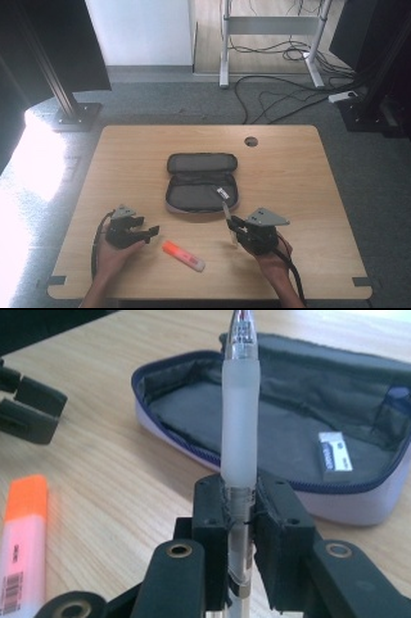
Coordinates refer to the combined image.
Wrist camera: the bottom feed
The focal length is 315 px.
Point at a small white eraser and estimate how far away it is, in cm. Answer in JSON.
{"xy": [335, 451], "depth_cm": 21.9}
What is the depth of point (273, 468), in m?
0.23
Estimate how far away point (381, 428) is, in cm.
24.3
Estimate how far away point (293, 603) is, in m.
0.08
